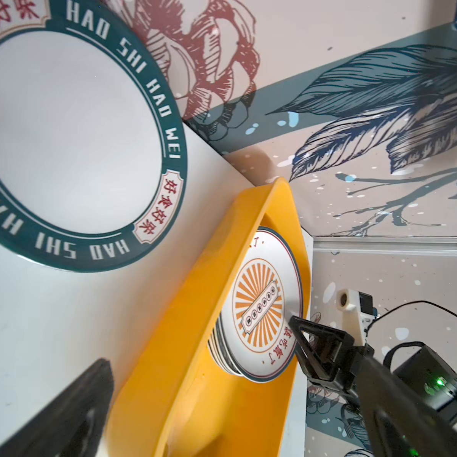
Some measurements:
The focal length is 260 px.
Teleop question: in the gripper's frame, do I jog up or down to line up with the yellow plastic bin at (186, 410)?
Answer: Down.
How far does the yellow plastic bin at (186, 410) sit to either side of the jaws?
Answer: 5.0 centimetres left.
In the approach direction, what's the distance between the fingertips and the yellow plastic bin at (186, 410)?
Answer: Around 10.4 centimetres.
